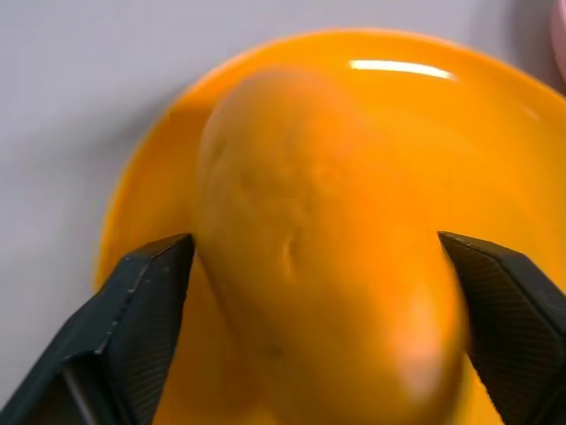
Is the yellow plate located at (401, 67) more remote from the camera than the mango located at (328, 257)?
yes

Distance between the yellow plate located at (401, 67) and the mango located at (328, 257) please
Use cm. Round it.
roughly 13 cm

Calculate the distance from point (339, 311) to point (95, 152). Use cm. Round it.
roughly 12 cm

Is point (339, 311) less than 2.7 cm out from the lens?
no

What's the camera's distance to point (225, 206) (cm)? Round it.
roughly 8 cm

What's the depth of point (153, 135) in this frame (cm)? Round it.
roughly 13 cm

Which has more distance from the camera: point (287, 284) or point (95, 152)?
point (95, 152)

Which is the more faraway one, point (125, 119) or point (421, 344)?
point (125, 119)

